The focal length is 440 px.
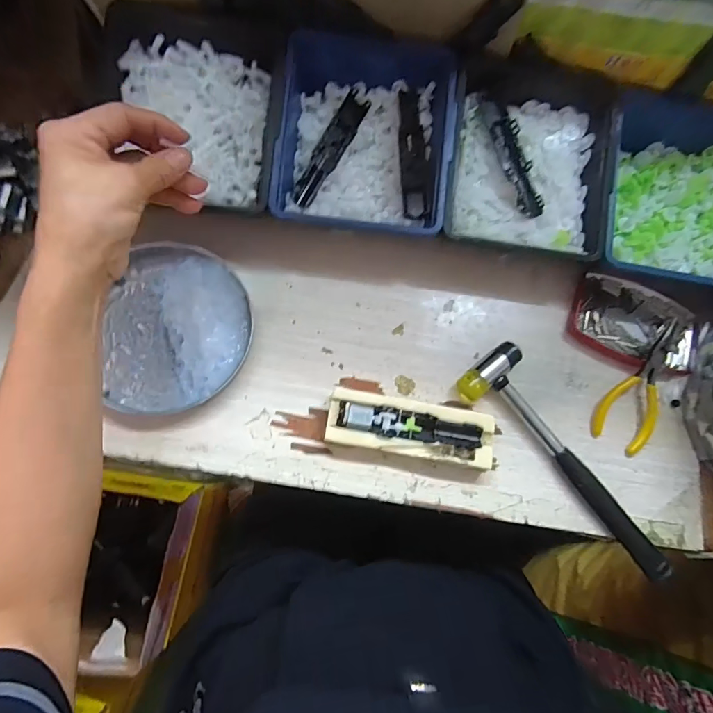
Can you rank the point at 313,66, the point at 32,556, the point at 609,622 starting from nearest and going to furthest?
the point at 32,556 < the point at 313,66 < the point at 609,622

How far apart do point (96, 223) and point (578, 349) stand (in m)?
0.396

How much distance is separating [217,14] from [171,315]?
255mm

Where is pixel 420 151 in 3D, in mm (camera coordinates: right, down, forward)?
(56, -179, 382)

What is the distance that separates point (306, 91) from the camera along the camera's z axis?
0.403 meters

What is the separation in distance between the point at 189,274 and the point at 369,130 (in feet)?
0.691

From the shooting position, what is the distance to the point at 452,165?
1.217 feet

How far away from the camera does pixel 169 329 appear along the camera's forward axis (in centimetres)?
37.0

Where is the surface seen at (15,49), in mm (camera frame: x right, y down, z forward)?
(-334, -300, 428)

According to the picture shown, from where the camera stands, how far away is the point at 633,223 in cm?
41.9

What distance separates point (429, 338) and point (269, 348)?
0.475 ft

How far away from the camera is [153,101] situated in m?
0.369

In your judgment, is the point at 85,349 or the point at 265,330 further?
the point at 265,330

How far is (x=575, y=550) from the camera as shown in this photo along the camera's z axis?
787 millimetres

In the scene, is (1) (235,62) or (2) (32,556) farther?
(1) (235,62)

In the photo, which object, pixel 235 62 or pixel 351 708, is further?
pixel 235 62

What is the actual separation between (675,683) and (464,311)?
503 mm

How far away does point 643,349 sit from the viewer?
16.26 inches

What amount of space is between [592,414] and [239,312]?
12.84 inches

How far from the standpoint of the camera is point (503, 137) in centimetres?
39.8

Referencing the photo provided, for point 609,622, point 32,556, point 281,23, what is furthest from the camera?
point 609,622

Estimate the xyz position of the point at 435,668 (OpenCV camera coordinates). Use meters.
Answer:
(0.054, 0.215, 0.302)

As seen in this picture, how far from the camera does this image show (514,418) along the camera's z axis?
1.264ft
